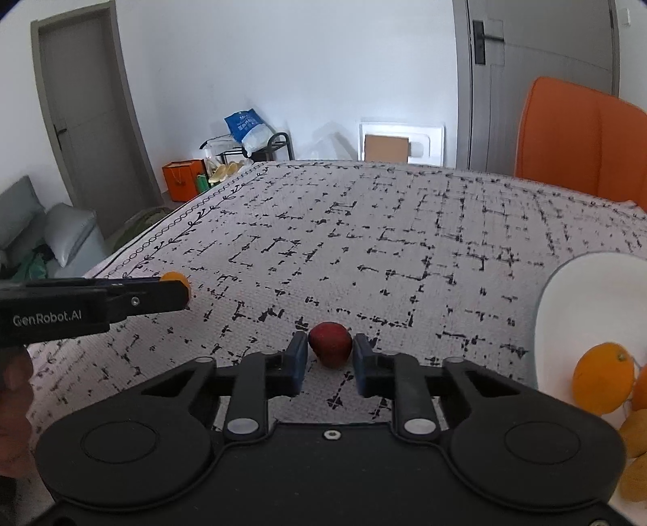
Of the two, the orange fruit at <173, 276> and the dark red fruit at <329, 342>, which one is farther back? the orange fruit
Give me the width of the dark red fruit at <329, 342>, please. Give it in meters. 0.020 m
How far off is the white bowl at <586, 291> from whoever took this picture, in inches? 5.5 in
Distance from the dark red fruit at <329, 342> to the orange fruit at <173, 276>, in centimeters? 11.0 cm
